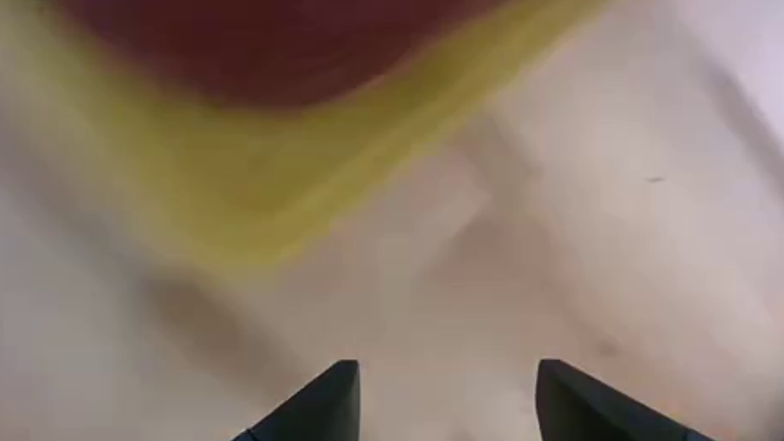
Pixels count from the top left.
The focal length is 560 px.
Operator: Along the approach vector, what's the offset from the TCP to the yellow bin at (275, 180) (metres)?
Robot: 0.08m
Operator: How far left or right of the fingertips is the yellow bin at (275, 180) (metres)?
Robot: left: 0.05m
